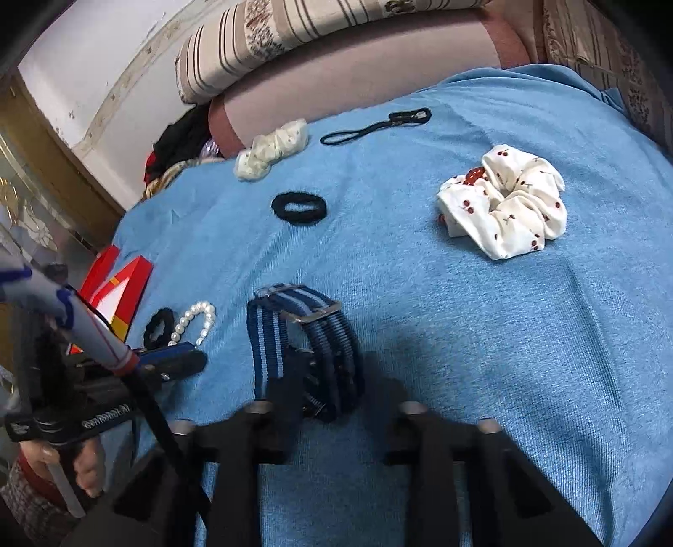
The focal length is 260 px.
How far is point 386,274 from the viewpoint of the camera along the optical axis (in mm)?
163

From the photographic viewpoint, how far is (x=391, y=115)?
0.930ft

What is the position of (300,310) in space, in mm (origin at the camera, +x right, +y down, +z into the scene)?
(-13, 8, 106)

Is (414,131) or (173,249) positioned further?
(173,249)

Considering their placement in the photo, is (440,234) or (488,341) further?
(440,234)

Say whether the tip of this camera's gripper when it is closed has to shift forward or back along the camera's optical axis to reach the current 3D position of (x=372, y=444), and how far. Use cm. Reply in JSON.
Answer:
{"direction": "back", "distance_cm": 2.4}

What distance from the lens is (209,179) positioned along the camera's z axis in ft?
1.60

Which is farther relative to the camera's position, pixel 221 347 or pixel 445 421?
pixel 221 347

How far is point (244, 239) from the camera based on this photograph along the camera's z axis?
0.26m

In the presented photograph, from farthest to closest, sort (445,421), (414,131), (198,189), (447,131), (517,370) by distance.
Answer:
(198,189) → (414,131) → (447,131) → (517,370) → (445,421)

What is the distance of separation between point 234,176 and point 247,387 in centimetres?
38.4

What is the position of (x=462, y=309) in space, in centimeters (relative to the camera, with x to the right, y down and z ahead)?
(7.0, 1.1, 12.6)

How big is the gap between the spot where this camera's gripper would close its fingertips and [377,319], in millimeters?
36

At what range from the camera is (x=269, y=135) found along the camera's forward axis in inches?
13.61

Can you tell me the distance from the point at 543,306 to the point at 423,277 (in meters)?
0.07

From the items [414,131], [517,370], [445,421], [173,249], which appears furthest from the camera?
[173,249]

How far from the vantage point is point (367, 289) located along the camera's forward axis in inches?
6.39

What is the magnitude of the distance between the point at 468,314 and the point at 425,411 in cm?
6.9

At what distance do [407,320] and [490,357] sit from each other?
1.98 inches

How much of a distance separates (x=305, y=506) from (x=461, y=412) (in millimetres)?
90

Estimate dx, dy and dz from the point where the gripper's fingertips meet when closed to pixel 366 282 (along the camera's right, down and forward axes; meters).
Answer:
(0.021, -0.041, 0.036)

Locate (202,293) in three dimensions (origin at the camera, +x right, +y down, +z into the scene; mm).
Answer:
(-132, 3, 239)

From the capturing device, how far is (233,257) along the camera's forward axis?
0.25 metres

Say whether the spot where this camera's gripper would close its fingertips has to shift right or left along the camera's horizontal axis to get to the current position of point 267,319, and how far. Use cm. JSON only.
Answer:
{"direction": "left", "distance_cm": 3.5}

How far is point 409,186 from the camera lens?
20.3cm

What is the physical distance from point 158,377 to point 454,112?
0.39 metres

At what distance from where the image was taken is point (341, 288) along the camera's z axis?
171 mm
